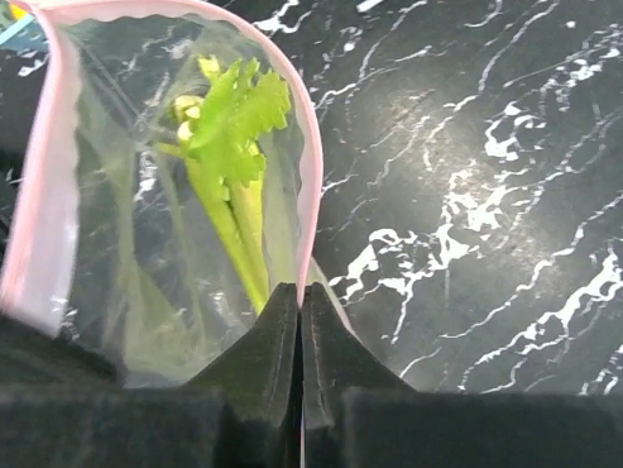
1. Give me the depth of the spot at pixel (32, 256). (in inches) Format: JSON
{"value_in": 5.3}
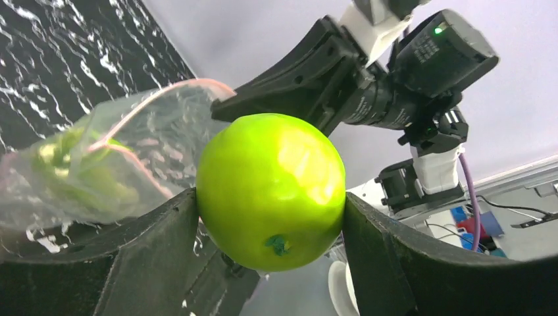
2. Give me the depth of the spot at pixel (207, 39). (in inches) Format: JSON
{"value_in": 31.8}
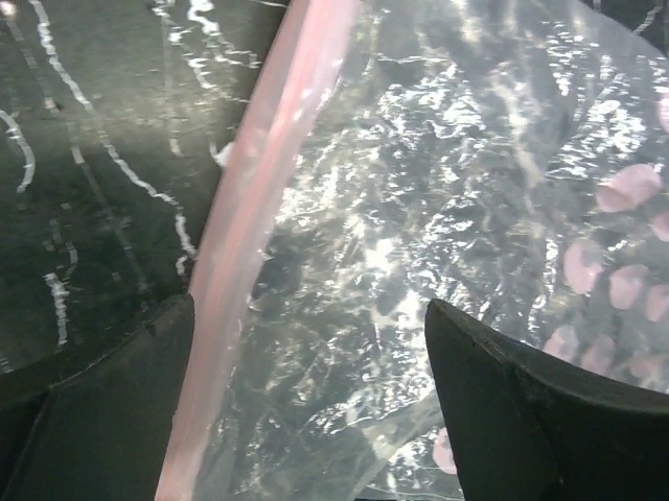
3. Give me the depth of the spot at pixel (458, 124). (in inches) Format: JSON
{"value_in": 8.5}
